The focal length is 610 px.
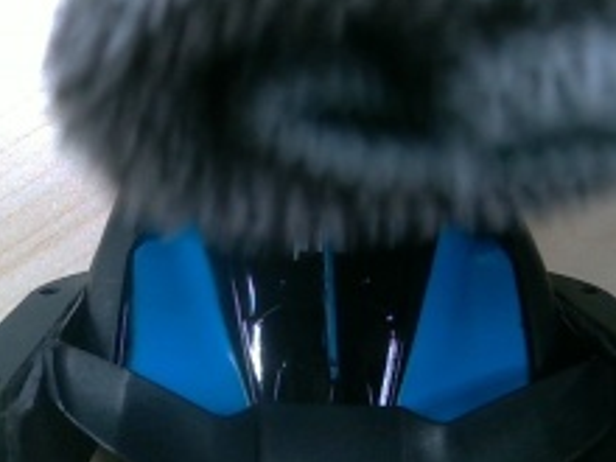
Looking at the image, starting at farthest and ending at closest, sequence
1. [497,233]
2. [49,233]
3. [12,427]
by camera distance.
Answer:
[49,233] → [497,233] → [12,427]

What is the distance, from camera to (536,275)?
0.264 feet

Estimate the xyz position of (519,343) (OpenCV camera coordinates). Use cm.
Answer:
(2.5, 1.3, 7.4)

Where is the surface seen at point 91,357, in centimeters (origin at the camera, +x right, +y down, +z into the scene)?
(-2.4, 1.4, 6.5)

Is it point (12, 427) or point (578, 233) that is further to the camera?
point (578, 233)

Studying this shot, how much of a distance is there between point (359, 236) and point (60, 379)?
40 mm

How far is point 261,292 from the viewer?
7.5cm

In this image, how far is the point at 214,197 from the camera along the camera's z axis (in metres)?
0.08

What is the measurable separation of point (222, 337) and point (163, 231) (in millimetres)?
17

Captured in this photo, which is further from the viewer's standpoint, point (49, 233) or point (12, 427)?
point (49, 233)

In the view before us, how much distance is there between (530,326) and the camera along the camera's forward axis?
75 mm

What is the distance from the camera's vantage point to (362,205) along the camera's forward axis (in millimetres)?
78

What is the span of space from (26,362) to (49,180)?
71 mm

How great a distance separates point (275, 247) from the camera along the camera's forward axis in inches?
3.06

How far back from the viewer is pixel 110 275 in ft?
0.24

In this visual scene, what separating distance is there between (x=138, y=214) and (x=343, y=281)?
28 millimetres

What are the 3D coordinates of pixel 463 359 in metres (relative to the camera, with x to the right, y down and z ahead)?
(0.018, 0.015, 0.072)

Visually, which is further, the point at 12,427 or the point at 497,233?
the point at 497,233

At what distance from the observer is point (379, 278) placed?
76 millimetres

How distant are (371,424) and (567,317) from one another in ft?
0.11

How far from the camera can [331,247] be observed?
78 mm

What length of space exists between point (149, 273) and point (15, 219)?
60 mm

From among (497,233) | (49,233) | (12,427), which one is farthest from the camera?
(49,233)
